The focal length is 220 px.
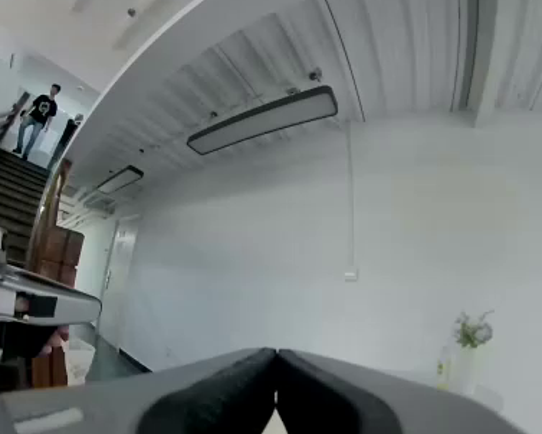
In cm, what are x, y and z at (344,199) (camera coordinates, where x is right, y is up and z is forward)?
(54.0, 13.9, 157.2)

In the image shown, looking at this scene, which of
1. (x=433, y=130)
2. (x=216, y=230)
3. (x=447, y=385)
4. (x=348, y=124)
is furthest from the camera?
(x=216, y=230)

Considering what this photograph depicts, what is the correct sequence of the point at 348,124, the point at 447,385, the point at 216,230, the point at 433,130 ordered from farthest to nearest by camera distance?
the point at 216,230, the point at 348,124, the point at 433,130, the point at 447,385

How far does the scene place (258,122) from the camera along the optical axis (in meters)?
1.451

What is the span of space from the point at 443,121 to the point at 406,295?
1357 millimetres

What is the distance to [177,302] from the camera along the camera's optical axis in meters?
2.099

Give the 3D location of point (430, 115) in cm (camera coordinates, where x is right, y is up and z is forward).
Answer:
(125.2, 84.1, 145.1)

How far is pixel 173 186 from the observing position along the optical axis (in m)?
2.961

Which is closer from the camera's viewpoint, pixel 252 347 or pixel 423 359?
pixel 423 359

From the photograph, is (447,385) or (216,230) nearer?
(447,385)

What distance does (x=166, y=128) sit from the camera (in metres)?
2.119

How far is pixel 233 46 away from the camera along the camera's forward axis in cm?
130.2

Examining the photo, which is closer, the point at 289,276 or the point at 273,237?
the point at 289,276

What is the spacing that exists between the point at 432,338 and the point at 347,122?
1762 mm

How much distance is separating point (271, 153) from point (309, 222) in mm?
891

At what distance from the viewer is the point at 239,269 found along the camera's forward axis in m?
1.828

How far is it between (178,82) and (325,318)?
6.875 feet

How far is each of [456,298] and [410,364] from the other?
0.471 meters

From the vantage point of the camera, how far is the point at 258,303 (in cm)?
161.4

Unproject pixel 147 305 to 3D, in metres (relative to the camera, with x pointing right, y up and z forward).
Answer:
(-1.561, -1.072, 2.386)

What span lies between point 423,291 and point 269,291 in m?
1.065

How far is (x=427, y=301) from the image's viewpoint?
1.047 m

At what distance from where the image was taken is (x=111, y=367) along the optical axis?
2322 millimetres
